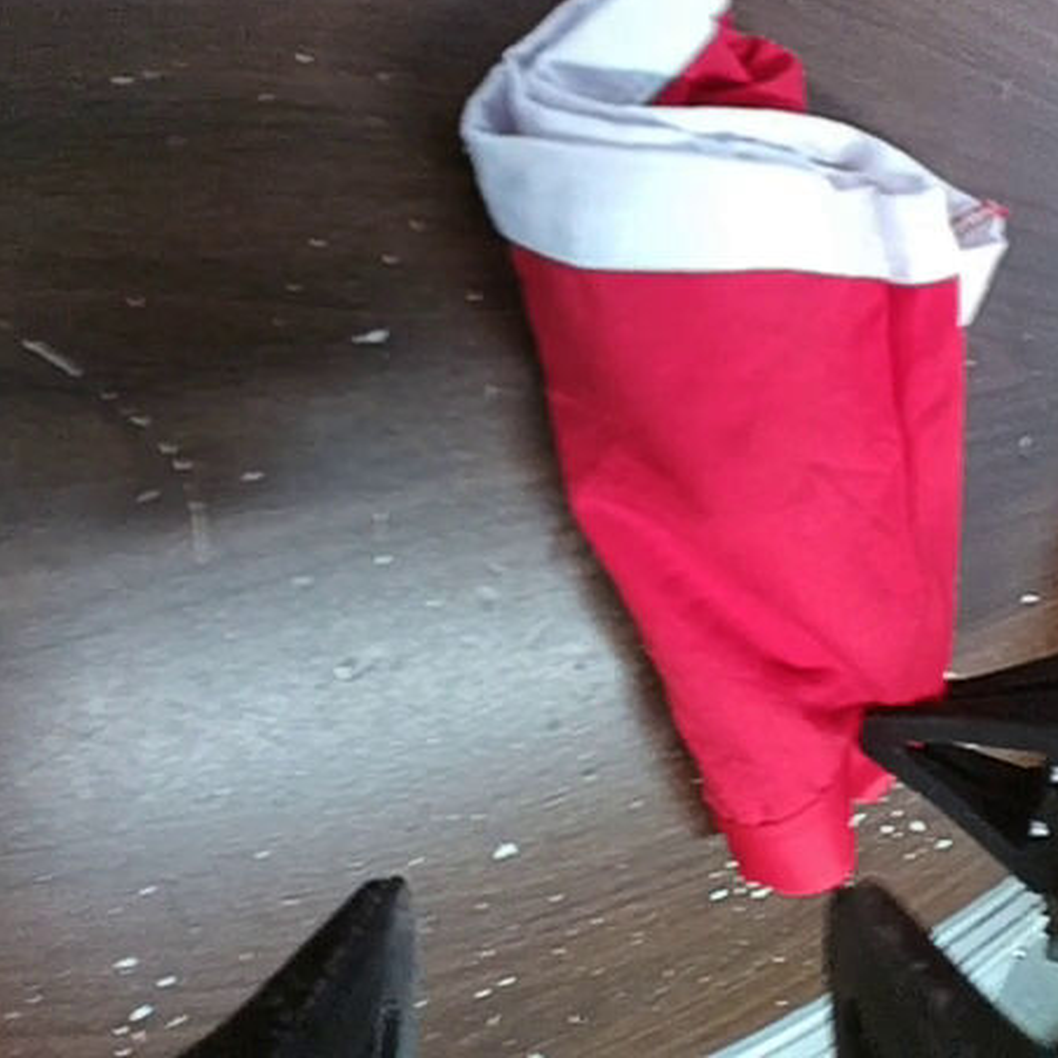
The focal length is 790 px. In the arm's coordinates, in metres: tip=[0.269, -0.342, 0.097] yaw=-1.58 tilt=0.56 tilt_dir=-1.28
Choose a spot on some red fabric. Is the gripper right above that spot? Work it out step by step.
Red fabric: pixel (761, 423)
Going straight down, the gripper lands at: (423, 661)
Offset right in the image ≈ 0.061 m
Offset up in the image ≈ 0.052 m
Image right, in the arm's axes = (cos(yaw), sin(yaw)) = (cos(-1.58), sin(-1.58)) = (-0.009, -1.000)
Image up, in the arm's axes = (-sin(yaw), cos(yaw)) = (1.000, -0.009)
Move = offset right · image right + offset up · image up = 0.061 · (-0.009, -1.000) + 0.052 · (1.000, -0.009) = (0.051, -0.061) m
Goal = tip + move = (0.269, -0.342) + (0.051, -0.061) = (0.320, -0.403) m
Length of the move = √(0.051² + (-0.061)²) = 0.080 m
Lined up (within 0.02 m)? 0.080 ≥ 0.02, so no
